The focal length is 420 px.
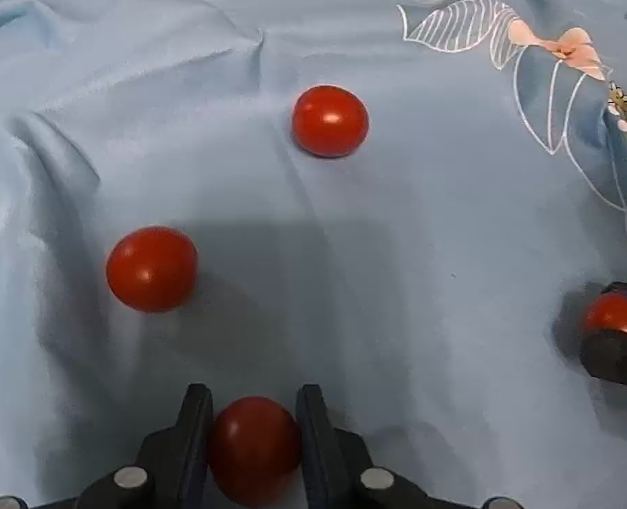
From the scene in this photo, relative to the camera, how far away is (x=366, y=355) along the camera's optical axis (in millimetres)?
134

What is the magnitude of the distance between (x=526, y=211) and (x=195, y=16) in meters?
0.186

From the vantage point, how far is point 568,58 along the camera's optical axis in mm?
225

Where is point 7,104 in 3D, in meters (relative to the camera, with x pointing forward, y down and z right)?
(0.176, -0.088, -0.163)

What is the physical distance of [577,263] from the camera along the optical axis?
0.163 meters

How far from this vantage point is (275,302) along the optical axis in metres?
0.141

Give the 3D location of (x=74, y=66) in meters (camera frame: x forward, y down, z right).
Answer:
(0.170, -0.097, -0.114)

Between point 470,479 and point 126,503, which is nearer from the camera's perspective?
point 126,503

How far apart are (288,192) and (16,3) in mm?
278

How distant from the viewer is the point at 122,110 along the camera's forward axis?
161mm

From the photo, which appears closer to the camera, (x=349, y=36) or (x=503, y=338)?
(x=503, y=338)

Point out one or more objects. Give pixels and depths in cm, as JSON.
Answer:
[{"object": "wrinkled blue floral cloth", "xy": [396, 255], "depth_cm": 15.6}]

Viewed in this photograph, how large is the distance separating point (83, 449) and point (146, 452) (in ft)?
0.067

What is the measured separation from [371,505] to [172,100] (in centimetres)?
16.8

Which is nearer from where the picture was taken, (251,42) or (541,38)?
(251,42)

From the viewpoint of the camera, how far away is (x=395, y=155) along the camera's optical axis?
0.183 meters

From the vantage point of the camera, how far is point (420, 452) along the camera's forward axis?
0.118 m

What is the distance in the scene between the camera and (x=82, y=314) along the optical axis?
0.112 meters
